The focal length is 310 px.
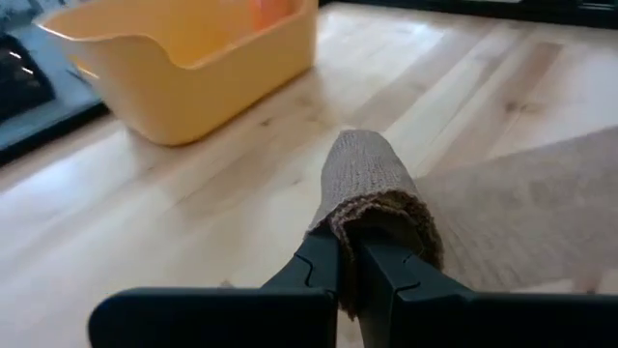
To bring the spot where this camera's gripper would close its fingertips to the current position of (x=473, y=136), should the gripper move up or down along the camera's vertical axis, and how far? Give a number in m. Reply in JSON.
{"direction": "up", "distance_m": 0.054}

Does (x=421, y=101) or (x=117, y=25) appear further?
(x=117, y=25)

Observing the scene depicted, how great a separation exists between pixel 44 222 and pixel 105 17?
0.240 meters

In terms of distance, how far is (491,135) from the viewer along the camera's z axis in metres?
0.271

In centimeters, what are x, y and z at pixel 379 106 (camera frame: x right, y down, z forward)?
(7.1, -7.3, 32.7)

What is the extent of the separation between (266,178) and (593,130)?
0.906 feet

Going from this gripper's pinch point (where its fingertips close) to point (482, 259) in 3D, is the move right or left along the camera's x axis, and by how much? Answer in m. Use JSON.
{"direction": "right", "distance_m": 0.095}

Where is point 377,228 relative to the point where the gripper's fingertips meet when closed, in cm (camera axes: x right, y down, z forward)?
(0.9, -0.4, -1.8)

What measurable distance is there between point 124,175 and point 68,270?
0.101m

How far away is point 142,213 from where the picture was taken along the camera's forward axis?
10.27 inches

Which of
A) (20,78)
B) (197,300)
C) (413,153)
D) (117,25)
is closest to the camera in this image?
(197,300)

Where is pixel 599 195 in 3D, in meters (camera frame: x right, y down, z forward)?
(0.197, 0.013, 0.211)

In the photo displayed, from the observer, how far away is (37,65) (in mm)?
2382

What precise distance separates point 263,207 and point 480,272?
0.155 metres

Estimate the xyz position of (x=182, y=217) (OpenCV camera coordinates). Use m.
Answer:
(-0.103, 0.033, 0.250)

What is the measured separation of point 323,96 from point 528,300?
340 mm

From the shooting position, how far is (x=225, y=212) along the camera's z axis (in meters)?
0.249

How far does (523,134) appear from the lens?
266mm

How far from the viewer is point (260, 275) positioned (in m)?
0.204

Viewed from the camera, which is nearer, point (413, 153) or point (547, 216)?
point (547, 216)

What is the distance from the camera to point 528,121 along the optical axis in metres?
0.278

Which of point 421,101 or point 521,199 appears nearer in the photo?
point 521,199

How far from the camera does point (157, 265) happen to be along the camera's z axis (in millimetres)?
220

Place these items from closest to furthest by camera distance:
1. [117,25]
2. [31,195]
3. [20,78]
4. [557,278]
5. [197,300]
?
[197,300] → [557,278] → [31,195] → [117,25] → [20,78]

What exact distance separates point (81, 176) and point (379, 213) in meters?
0.330

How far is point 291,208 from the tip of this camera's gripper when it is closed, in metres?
0.135

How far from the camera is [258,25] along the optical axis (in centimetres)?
40.7
